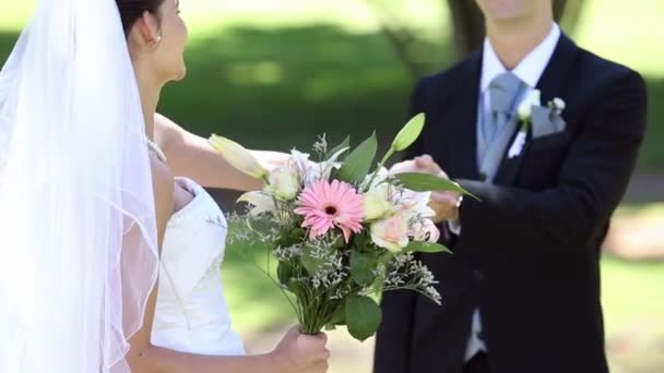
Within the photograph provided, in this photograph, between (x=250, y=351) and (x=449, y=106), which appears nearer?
(x=449, y=106)

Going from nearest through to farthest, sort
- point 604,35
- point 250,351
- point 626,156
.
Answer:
point 626,156
point 250,351
point 604,35

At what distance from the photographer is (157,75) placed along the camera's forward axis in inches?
289

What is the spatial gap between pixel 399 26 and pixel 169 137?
17479 millimetres

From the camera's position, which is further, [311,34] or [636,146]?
[311,34]

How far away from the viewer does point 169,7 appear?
24.0ft

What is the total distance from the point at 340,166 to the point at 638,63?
111 ft

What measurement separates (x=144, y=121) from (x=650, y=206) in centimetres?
1679

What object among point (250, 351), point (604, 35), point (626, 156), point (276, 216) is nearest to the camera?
point (276, 216)

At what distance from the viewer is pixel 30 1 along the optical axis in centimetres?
5259

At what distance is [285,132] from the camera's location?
31516 millimetres

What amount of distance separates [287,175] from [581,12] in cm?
1308

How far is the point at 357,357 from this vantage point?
54.9ft

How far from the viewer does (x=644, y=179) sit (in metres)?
26.5

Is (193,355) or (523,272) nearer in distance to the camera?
(193,355)

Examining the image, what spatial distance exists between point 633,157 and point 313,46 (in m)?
36.4

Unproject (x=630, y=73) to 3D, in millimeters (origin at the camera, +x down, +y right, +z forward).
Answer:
(-360, 950, 8984)

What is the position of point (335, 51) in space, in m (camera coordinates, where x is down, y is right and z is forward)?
(-2.14, 0.06, 44.78)

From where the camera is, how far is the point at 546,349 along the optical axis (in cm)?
916

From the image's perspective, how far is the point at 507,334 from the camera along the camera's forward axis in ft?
29.8

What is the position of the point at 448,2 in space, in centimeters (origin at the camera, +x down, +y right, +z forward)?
(-140, 89, 2152)

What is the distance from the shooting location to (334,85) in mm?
38312

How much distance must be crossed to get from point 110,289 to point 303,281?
1.72 feet
